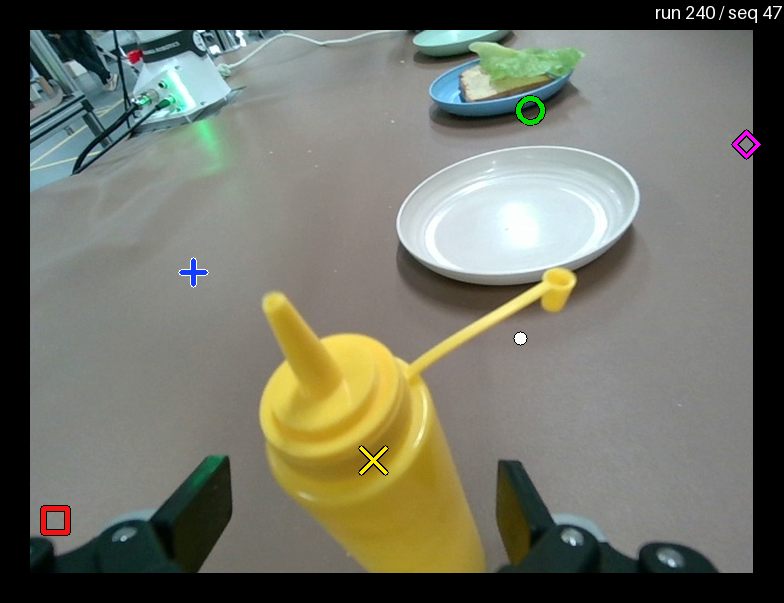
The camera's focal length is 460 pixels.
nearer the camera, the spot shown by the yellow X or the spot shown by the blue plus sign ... The spot shown by the yellow X.
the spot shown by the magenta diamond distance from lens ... 0.405 meters.
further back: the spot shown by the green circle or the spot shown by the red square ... The spot shown by the green circle.
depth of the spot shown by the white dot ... 0.305 meters.
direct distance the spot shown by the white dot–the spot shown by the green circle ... 0.393 meters.
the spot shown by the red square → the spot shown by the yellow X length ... 0.300 meters.
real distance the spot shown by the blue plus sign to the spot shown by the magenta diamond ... 0.548 meters.
